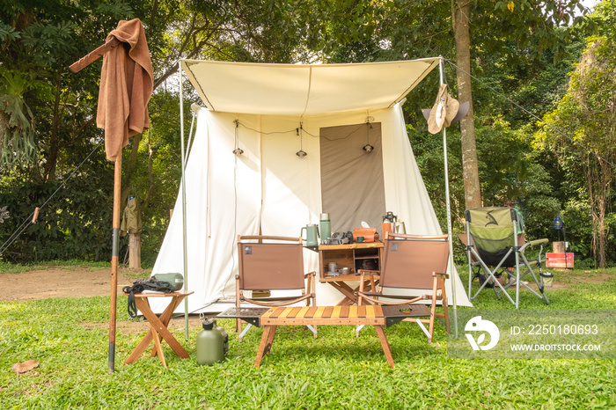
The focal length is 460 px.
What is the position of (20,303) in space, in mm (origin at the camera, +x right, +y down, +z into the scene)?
(-3036, 1037, 4816)

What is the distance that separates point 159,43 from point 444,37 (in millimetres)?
5628

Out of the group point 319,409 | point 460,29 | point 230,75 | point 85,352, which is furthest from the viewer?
point 460,29

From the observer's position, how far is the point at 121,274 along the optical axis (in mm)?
7543

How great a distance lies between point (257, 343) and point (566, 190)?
10.0 meters

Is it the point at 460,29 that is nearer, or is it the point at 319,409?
the point at 319,409

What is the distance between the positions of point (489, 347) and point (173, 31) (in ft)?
35.1

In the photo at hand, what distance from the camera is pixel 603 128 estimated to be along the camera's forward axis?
27.1ft

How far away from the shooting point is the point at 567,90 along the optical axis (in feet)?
29.8

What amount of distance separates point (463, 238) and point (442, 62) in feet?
6.88

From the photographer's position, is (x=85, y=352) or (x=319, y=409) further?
(x=85, y=352)

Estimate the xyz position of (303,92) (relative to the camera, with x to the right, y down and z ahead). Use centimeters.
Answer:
(-4, -96, 388)

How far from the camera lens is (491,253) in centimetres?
426

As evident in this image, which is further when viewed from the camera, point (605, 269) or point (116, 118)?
point (605, 269)

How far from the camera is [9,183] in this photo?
9461 millimetres

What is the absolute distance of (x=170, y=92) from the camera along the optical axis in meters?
11.3

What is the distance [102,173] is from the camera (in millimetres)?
10008

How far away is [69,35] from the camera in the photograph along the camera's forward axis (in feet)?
22.0

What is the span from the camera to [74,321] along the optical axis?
3943mm

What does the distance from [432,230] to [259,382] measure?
2.64 metres

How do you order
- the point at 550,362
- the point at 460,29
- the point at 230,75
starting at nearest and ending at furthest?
the point at 550,362 < the point at 230,75 < the point at 460,29

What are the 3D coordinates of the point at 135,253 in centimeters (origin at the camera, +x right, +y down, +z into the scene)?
(-319, 90, 842)

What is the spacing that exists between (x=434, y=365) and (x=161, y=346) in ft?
5.46
